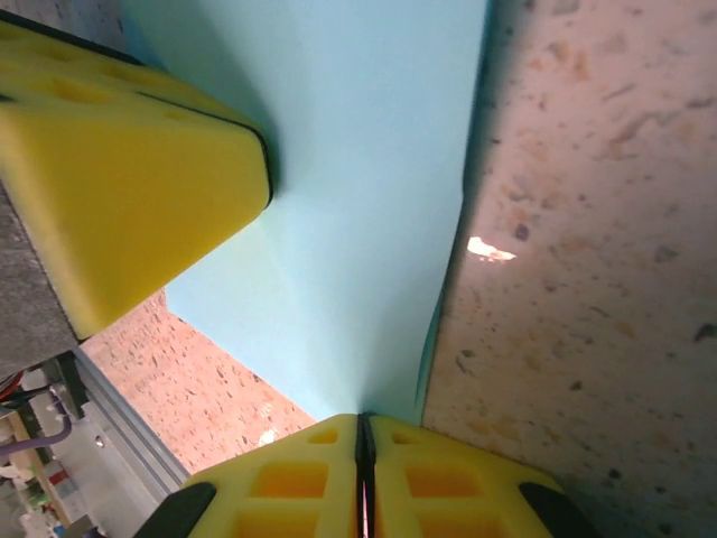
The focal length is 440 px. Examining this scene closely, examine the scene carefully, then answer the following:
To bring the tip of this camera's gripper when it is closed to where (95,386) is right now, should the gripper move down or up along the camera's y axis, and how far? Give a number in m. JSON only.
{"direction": "down", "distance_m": 0.041}

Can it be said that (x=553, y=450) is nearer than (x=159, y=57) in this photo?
Yes

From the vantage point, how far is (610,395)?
0.06 meters

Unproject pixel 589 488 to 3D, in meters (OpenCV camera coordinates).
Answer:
(0.033, 0.031, 0.063)

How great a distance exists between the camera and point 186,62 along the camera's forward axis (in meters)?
0.09

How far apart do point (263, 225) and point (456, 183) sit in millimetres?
46

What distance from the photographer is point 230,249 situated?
0.10m

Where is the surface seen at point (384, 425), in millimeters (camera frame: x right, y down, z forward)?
(5, 28, 81)

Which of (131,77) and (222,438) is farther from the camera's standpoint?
(222,438)

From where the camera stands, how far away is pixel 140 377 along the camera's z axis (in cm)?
20.5

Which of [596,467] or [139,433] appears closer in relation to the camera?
[596,467]

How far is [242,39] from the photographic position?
0.246 ft

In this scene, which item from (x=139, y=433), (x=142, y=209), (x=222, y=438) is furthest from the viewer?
(x=139, y=433)

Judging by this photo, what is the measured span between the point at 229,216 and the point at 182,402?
12.7cm

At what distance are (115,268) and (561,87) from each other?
63 millimetres

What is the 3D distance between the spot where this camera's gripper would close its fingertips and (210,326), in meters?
0.06

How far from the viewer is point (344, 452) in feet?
0.23

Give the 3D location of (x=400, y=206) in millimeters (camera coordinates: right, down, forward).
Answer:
(6, -10, 66)

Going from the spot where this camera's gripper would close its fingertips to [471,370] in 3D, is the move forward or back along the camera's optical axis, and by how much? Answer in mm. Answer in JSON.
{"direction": "back", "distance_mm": 23}

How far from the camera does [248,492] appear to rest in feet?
0.20

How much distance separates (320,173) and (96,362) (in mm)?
247

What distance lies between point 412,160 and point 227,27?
0.142 ft

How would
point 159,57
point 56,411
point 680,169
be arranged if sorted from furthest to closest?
point 56,411 → point 159,57 → point 680,169

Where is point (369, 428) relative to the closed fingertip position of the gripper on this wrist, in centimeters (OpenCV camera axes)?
(0.0, -0.6, -1.3)

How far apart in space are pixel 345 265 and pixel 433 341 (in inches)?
0.80

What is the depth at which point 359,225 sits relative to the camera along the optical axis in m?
0.07

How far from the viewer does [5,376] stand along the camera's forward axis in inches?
2.63
